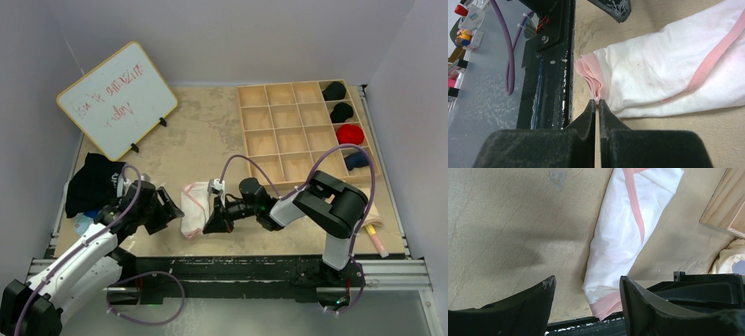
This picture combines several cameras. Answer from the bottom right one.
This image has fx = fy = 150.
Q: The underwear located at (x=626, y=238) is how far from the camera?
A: About 7.3 inches
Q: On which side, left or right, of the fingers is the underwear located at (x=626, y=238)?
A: Right
